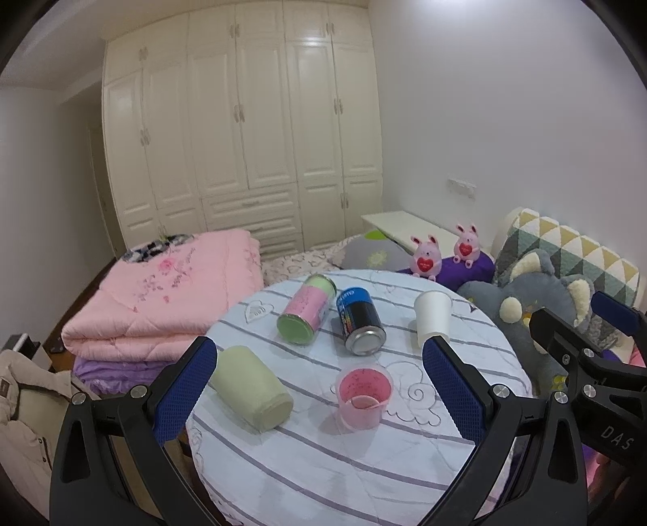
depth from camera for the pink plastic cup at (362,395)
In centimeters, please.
The camera is 30.2 cm from the pink plastic cup at (362,395).
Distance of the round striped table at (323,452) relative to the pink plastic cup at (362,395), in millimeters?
About 99 mm apart.
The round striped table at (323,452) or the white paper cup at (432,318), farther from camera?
The farther one is the white paper cup.
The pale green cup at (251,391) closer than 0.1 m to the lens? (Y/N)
N
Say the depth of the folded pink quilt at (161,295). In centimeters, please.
It's about 86.2 cm away.
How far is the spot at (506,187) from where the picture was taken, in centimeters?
Looks like 94.3 cm.
